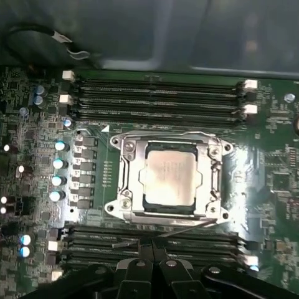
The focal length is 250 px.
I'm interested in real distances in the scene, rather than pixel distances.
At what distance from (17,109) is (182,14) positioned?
0.517ft

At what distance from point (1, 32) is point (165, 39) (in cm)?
11.5

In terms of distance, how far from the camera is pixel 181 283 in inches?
3.60

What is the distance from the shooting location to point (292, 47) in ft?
0.58

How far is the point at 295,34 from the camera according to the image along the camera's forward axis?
161 millimetres

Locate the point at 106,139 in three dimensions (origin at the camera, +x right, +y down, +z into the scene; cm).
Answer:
(-3.7, -0.9, 21.0)

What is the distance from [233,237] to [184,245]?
0.04 m

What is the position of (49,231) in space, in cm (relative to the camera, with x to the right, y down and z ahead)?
(-8.3, 6.8, 20.0)

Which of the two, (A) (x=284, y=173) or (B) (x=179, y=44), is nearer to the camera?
(B) (x=179, y=44)

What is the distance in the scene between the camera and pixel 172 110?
0.699ft

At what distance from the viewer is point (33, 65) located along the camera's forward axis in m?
0.20

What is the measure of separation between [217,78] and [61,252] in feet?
0.63

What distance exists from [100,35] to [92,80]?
4.6cm

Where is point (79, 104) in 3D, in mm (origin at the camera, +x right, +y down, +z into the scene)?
(-60, -38, 208)

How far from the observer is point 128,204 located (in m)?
0.20

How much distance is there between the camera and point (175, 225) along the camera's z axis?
20.1 cm

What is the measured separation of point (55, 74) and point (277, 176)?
0.21 m

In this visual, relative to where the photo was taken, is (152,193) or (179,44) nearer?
(179,44)

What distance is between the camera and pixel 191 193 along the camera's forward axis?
0.20 meters

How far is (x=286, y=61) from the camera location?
19.7 cm
